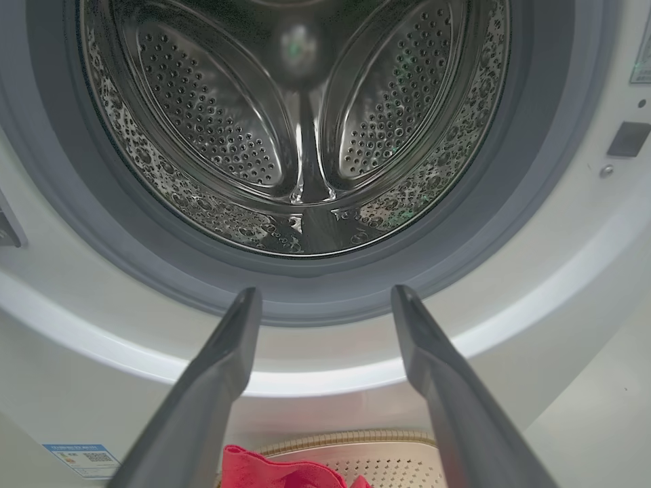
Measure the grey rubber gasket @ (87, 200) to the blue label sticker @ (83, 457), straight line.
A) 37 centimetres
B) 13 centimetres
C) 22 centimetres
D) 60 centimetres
A
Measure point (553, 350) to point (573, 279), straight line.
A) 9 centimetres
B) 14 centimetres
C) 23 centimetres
A
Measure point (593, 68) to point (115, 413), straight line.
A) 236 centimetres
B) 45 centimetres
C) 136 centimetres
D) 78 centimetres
B
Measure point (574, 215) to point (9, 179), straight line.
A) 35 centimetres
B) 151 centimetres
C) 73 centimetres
A
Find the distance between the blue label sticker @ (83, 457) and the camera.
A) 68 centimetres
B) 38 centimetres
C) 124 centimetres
B
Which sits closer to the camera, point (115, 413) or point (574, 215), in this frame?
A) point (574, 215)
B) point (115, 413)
A
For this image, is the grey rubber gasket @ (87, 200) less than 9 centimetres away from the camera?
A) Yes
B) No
B
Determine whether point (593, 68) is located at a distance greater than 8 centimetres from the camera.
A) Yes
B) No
A
